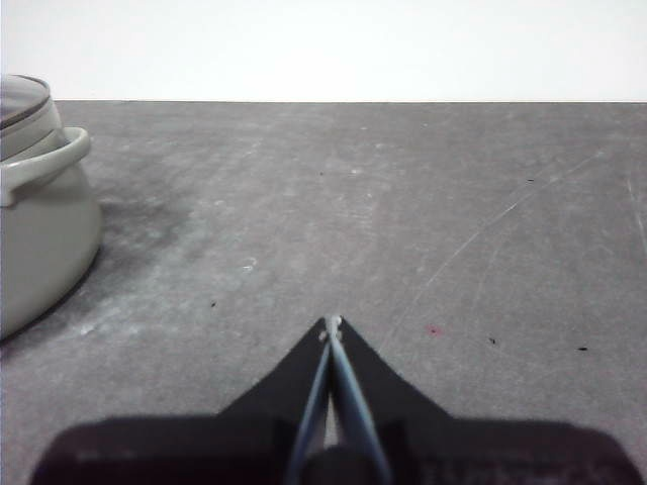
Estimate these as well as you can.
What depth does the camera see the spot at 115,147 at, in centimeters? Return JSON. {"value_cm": 62.6}
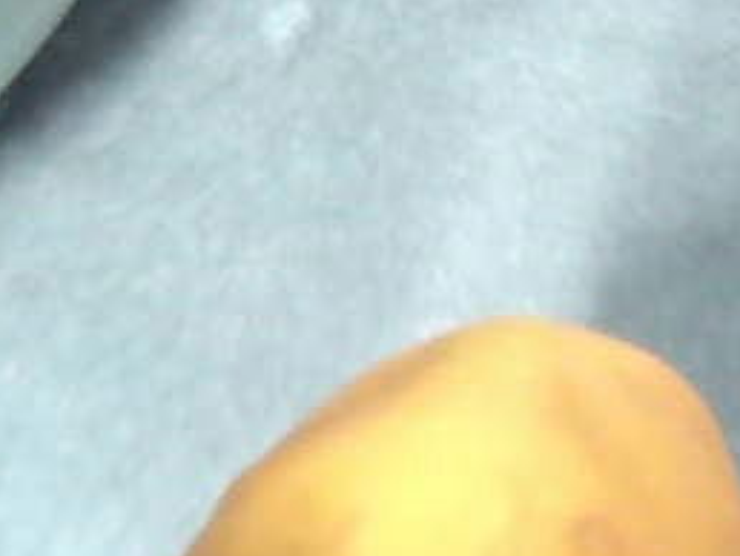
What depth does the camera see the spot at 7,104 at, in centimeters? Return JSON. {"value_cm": 24.0}
